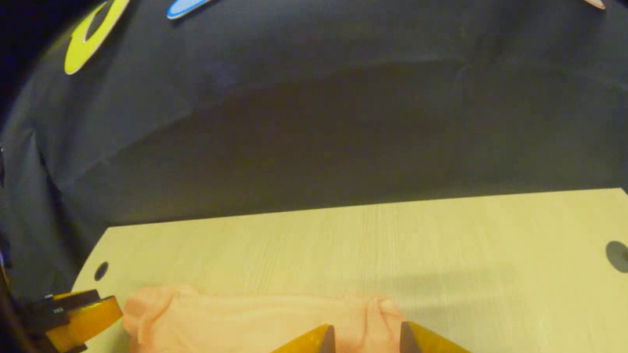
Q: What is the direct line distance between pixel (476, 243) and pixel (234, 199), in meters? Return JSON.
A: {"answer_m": 0.380}
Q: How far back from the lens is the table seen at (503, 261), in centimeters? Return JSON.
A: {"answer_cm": 21.1}
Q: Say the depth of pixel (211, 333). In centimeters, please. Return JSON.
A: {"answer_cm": 22.7}
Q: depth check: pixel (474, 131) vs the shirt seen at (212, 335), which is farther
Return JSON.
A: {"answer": "pixel (474, 131)"}
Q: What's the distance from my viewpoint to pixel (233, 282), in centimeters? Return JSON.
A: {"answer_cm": 30.6}
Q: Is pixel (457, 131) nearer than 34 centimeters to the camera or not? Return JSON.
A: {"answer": true}
